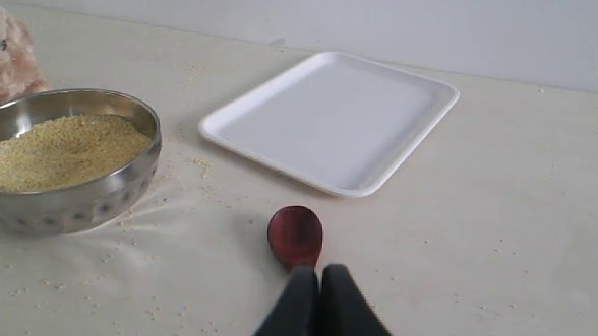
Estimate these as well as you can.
pointing line of jaws within 4 cm of the wooden spoon
Return a boolean.
Answer:
false
Is the wooden spoon still farther away than 17 cm along the line the tool tip is pointing? Return a boolean.
Answer:
true
